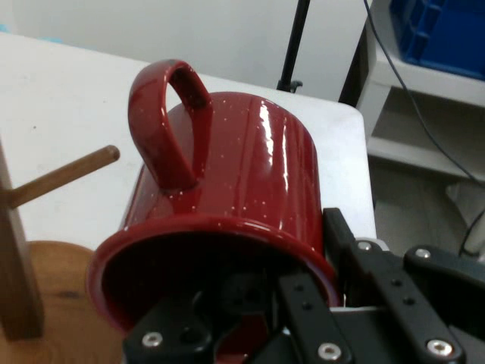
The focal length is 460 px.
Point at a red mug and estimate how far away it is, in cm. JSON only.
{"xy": [226, 195], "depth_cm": 14.3}
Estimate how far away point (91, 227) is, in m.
0.420
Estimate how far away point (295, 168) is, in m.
0.175
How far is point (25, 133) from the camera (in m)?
0.503
